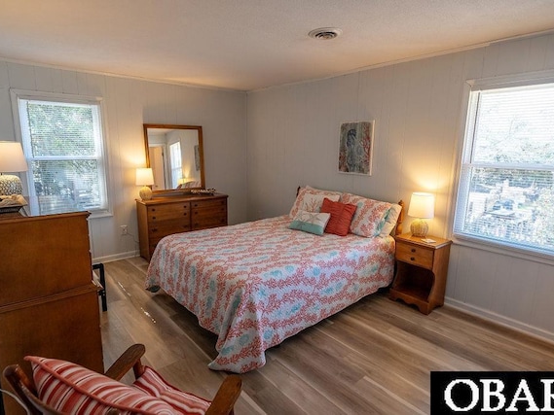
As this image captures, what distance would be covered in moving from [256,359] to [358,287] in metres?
1.28

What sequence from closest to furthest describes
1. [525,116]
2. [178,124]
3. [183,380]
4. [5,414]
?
1. [5,414]
2. [183,380]
3. [525,116]
4. [178,124]

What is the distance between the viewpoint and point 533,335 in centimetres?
275

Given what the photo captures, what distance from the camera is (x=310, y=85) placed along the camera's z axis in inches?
170

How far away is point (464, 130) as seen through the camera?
9.79 feet

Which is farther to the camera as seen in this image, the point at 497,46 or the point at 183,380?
the point at 497,46

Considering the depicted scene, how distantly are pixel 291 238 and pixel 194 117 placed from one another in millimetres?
2610

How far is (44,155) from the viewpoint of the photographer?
366cm

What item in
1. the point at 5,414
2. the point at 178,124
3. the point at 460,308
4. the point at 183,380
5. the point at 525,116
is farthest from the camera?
the point at 178,124

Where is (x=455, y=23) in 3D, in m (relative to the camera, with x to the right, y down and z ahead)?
(1.25, -1.30, 2.36)

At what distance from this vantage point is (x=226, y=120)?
17.0 ft

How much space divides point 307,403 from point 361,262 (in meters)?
1.42

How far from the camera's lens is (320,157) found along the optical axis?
4.31 meters

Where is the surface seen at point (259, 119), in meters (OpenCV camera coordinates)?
(-0.28, -1.40, 5.15)

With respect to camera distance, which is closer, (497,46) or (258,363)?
(258,363)

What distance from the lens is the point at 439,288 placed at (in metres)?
3.16

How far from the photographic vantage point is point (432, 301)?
122 inches

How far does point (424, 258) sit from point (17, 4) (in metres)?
3.59

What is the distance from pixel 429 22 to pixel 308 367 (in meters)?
2.57

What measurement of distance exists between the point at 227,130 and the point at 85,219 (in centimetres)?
390

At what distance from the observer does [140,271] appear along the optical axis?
3937mm

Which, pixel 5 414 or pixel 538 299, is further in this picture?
pixel 538 299

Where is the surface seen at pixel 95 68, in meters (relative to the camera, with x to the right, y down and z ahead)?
(-2.06, -1.58, 3.65)
